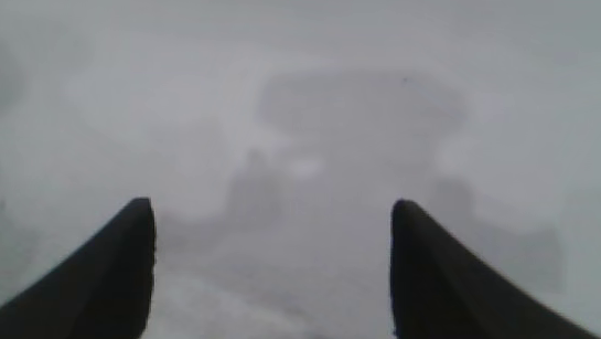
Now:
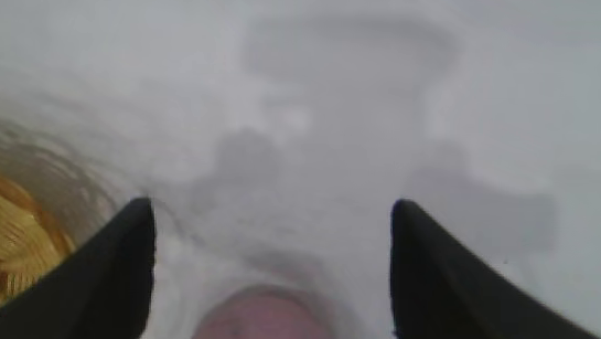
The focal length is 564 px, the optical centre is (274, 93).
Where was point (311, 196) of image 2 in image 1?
[321, 276]
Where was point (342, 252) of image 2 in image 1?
[354, 333]
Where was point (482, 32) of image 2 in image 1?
[478, 109]
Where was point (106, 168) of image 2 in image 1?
hidden
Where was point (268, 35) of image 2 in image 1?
[273, 118]
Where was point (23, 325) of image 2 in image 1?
on the gripper
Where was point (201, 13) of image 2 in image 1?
[208, 99]
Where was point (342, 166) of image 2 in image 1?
[350, 245]
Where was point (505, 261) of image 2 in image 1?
hidden
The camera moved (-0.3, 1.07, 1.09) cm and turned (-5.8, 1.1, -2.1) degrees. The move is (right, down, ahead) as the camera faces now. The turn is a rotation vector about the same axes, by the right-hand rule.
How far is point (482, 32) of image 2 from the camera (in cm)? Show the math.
Same point in image 1: (478, 109)
Lens distortion: small
Without the rotation = (478, 109) rotated by (5.8, -1.1, 2.1) degrees = (466, 59)
Disparity in y = 59 - 32 = 27 px
Pixels from centre = 59 - 93 = -34 px
Depth = (focal length × move down - pixels from centre × move ahead) / disparity = (564 × 1.07 - (-34) × 1.09) / 27 = (603.48 - (-37.06)) / 27 = 640.54 / 27 = 23.7 cm
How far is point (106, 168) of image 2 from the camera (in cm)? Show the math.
Same point in image 1: hidden, so can't triangulate
Estimated depth ≈ 26.1 cm
